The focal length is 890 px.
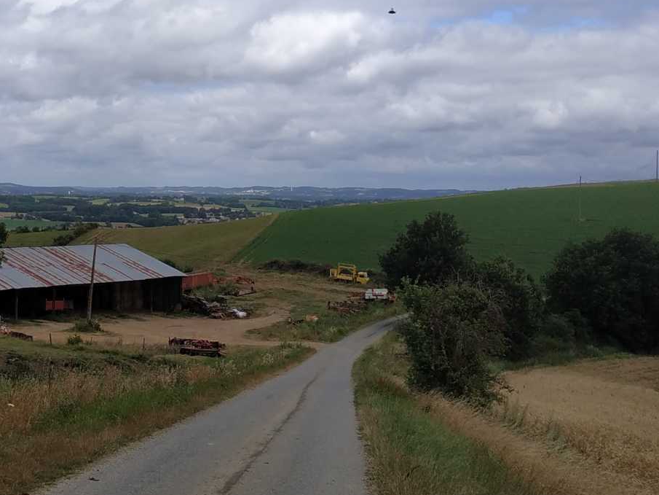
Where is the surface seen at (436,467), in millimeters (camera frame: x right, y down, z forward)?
(1540, 3303, 14651)

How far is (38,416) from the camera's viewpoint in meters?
14.7

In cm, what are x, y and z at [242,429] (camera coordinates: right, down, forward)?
(-189, 374, 1909)

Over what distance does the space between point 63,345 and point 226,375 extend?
1941 centimetres

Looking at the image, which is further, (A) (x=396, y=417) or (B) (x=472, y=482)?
(A) (x=396, y=417)

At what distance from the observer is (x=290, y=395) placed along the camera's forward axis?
29.7m

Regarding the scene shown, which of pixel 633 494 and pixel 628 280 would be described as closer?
pixel 633 494

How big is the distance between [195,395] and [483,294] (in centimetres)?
1317

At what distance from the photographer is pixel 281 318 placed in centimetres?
7617

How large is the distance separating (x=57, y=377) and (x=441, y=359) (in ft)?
47.1

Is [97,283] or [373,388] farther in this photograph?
[97,283]

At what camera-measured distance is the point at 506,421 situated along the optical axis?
91.4ft

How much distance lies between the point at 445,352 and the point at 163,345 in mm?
25985

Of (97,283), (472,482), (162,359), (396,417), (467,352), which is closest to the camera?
(472,482)

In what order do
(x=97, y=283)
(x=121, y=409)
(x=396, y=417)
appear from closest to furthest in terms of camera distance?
(x=121, y=409) → (x=396, y=417) → (x=97, y=283)

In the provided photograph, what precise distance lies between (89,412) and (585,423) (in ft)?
62.5

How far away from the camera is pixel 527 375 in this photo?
58.4 m

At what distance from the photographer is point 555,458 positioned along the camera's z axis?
1942cm

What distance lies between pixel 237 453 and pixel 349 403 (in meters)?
12.9

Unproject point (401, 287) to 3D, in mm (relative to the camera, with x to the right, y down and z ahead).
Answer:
(2601, 1442, 35545)

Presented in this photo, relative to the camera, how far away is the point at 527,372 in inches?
2393

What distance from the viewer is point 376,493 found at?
12917 millimetres

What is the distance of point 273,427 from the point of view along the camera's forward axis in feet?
66.4
